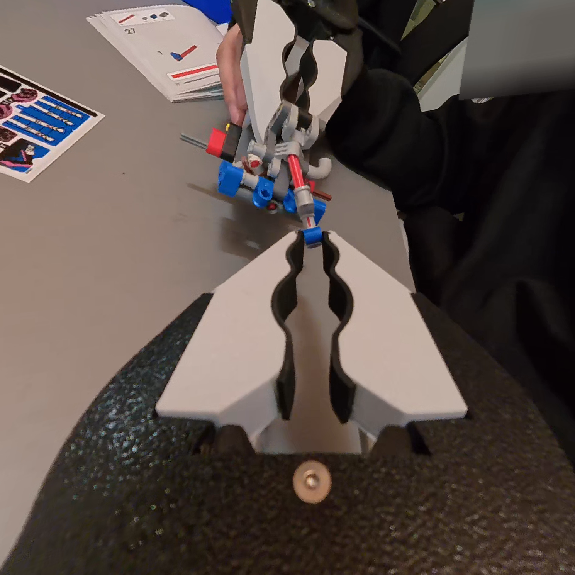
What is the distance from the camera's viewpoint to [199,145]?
0.23 meters

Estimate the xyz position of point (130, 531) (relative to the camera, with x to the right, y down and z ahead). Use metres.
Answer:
(-0.022, 0.034, 0.049)

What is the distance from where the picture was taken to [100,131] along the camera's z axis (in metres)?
0.21

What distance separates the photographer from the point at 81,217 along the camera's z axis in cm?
17.0

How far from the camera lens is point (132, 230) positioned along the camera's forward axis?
0.588 ft

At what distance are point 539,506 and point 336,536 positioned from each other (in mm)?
34

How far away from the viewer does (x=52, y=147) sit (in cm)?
18.4

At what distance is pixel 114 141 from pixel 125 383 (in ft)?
0.63

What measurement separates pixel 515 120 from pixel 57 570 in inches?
17.74

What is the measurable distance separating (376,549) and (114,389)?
60 mm

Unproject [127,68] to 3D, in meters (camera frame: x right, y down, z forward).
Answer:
(-0.128, -0.179, 0.252)

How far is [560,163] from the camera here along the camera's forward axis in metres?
0.26

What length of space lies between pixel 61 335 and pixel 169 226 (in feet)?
0.27

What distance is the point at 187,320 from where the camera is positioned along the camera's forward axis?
3.54 inches

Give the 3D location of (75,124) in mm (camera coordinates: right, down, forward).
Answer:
(-131, -103, 199)

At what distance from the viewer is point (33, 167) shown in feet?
0.57

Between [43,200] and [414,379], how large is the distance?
0.19m

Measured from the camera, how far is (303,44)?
0.22 meters
